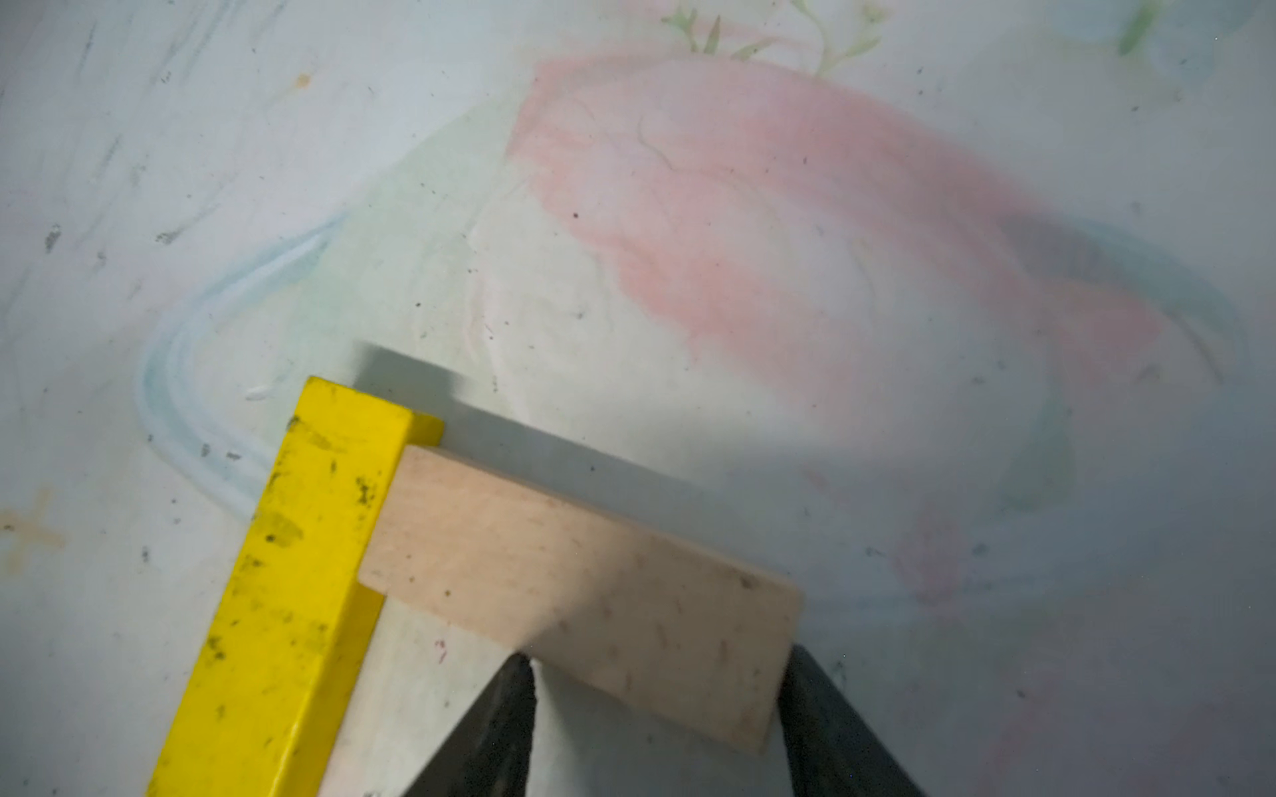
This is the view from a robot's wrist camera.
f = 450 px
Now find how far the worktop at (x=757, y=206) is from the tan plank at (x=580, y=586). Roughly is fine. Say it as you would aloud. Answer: Ten centimetres
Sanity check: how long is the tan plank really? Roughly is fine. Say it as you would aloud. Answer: Nine centimetres
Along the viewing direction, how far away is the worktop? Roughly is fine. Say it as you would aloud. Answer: Twelve centimetres
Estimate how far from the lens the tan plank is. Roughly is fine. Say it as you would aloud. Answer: Nine centimetres
